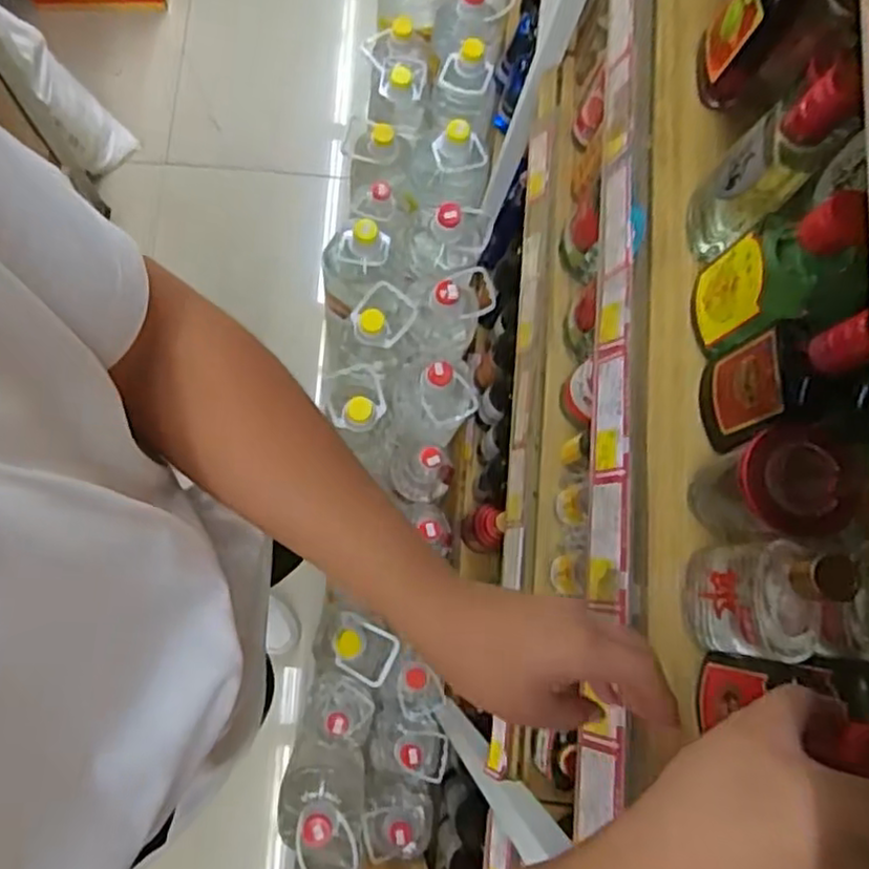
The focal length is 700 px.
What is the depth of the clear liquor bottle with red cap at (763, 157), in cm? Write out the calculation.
Edge pixels: (859, 69), (688, 244)
Physical size ≈ 15.9 cm
Size in pixels = √((859 - 688)² + (244 - 69)²) = 245 px
Distance = focal length × physical size / size in pixels = 700 × 15.9 / 245 = 45.4 cm
